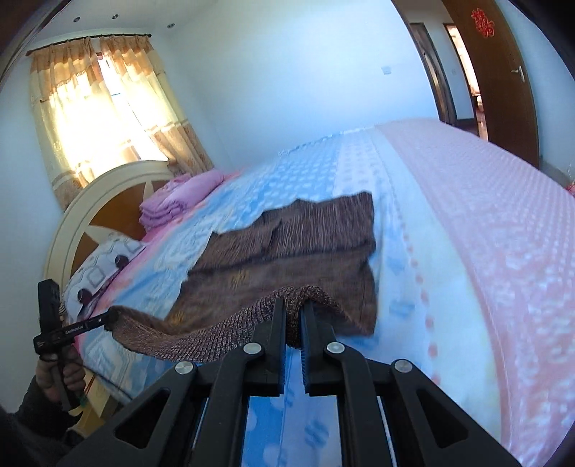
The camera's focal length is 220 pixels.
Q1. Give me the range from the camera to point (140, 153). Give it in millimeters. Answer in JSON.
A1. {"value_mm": 1316}

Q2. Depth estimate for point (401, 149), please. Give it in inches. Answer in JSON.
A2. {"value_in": 25.3}

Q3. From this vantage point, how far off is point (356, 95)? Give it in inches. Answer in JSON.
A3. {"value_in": 69.2}

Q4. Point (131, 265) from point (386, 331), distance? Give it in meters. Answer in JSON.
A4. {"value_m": 1.027}

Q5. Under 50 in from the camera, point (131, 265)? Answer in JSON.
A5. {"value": true}

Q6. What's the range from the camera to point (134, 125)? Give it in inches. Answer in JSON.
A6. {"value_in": 47.4}

